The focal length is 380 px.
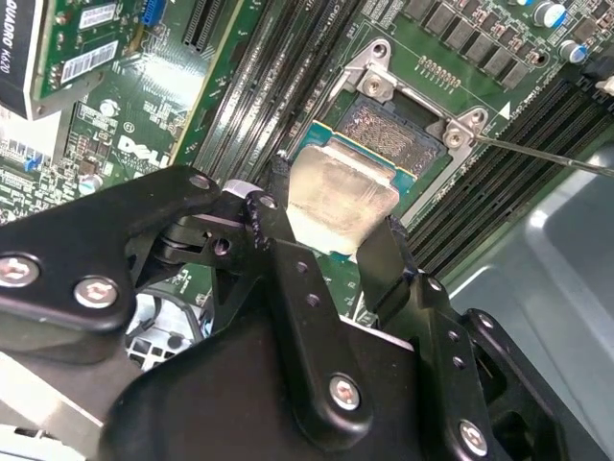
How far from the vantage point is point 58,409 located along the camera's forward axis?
0.180ft

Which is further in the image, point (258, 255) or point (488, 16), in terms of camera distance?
point (488, 16)

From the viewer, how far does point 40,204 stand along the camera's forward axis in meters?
0.207

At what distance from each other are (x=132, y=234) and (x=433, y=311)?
76mm

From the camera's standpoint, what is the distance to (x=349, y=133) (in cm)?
17.7

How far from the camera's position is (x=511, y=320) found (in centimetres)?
19.0

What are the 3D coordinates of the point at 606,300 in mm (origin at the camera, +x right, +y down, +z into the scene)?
(125, 30, 156)

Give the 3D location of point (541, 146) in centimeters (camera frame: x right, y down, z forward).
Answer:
(11.3, -3.9, 18.0)

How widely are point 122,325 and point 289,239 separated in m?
0.049

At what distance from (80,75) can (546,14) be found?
0.548 ft

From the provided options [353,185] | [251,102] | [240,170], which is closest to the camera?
[353,185]

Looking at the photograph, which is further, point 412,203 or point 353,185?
point 412,203

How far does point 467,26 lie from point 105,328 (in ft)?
0.527

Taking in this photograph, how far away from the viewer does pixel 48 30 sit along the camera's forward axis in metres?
0.093

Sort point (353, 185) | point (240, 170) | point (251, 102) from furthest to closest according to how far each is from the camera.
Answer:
point (240, 170), point (251, 102), point (353, 185)

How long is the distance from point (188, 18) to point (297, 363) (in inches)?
5.77

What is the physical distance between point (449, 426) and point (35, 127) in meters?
0.198

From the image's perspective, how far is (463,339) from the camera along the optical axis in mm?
95

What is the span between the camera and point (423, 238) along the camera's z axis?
215 millimetres

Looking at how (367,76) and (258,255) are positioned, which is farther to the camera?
(367,76)

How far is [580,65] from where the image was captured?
15.5 centimetres

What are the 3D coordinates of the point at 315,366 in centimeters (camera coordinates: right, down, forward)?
(0.2, 2.3, 6.3)

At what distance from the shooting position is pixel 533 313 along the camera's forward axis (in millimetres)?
180
